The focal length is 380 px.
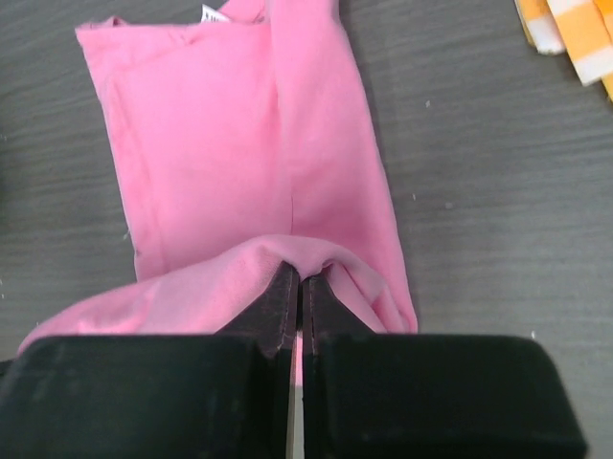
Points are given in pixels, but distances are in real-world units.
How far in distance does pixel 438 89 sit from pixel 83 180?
0.301 metres

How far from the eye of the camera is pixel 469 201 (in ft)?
0.738

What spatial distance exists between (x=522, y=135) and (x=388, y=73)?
8.8cm

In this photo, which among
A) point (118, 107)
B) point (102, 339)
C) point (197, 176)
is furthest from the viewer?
point (118, 107)

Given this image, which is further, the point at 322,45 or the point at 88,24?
the point at 88,24

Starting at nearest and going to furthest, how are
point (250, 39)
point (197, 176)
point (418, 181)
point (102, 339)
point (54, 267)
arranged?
point (102, 339)
point (418, 181)
point (250, 39)
point (197, 176)
point (54, 267)

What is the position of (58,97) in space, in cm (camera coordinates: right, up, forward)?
(-22.4, 11.9, 33.4)

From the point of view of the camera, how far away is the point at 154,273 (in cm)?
30.3

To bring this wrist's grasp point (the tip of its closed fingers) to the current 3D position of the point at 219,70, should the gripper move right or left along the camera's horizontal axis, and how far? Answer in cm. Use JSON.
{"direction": "left", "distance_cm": 6.0}

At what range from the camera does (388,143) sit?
239 mm

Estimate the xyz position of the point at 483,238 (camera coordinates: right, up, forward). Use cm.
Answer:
(10.5, -0.6, 22.4)

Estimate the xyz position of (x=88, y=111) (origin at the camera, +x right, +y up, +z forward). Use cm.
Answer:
(-19.1, 10.3, 32.3)

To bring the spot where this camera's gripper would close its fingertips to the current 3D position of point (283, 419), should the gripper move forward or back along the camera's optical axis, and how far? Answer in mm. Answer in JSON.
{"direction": "back", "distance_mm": 83}

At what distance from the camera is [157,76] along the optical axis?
28.7 cm

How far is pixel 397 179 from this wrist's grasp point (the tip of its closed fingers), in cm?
11.8

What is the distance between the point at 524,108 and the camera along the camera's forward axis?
8.32 inches

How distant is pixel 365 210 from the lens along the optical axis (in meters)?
0.226

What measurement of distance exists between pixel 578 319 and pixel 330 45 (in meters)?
0.210

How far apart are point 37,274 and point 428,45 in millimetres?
395

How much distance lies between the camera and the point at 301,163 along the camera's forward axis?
23.8 centimetres

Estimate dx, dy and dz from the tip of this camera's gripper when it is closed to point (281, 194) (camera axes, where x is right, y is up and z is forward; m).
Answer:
(-0.015, 0.041, 0.105)

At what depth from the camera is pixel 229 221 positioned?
0.275 meters

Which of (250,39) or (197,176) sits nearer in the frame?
(250,39)

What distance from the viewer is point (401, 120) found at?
0.235m

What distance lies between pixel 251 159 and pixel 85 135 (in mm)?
171

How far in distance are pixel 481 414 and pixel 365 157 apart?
0.663 ft
